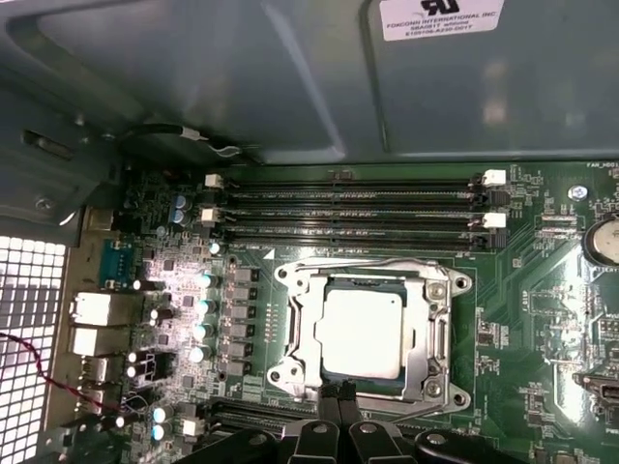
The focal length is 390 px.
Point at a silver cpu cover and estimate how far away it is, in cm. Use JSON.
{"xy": [368, 318], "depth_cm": 19.2}
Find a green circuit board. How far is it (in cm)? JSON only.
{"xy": [534, 324], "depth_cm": 18.0}
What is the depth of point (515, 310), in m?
0.18
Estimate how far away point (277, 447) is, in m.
0.09
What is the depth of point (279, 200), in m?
0.22
